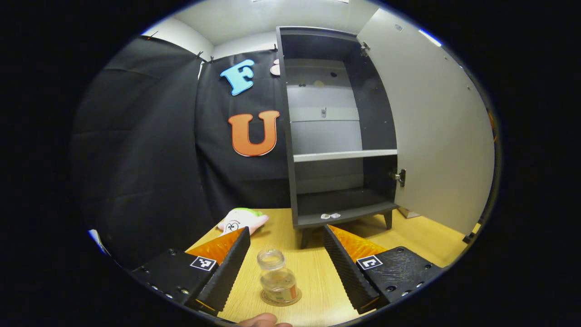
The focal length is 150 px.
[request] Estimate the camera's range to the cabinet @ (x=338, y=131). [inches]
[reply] The cabinet @ (x=338, y=131) sits about 23.6 in away.
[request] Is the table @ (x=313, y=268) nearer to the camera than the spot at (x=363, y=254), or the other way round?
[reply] The spot at (x=363, y=254), by the look of it.
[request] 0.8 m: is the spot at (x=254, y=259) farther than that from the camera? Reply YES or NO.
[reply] NO.
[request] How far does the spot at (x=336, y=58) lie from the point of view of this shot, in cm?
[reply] It's roughly 55.3 cm from the lens.
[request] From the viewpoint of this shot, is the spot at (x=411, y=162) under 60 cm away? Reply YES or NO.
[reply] YES.
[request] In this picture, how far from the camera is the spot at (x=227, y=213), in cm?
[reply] Estimated at 82.0 cm.
